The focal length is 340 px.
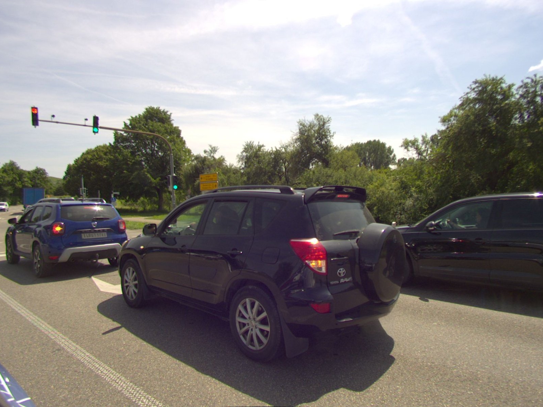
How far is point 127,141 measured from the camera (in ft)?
148

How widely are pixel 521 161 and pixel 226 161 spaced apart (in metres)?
25.6

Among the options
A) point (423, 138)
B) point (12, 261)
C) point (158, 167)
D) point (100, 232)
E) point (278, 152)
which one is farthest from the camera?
point (158, 167)

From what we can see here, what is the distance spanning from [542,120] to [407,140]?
7069 mm

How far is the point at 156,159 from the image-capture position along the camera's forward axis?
4440cm

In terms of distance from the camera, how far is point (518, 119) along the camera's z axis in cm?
1429

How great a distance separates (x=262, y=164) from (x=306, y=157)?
5.20 metres

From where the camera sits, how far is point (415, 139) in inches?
741

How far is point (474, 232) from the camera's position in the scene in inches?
208

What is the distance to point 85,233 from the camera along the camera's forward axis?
705cm

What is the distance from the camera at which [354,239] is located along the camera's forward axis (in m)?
3.17

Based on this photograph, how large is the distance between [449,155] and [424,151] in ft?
4.22

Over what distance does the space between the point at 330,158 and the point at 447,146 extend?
9573mm

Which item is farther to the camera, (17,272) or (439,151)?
(439,151)

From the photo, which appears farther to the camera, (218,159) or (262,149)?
(218,159)

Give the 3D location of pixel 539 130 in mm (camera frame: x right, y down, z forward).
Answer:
(10163, -2719, 13072)

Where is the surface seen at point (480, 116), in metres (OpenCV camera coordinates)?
(9.23, -3.72, 15.13)

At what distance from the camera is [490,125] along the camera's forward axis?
14.2m

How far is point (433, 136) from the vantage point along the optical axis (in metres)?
16.0

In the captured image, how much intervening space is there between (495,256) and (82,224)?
7.56 metres

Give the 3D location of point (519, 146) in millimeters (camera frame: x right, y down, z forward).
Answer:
(9735, -2163, 13492)

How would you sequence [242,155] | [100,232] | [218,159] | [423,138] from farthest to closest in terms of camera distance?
[218,159], [242,155], [423,138], [100,232]
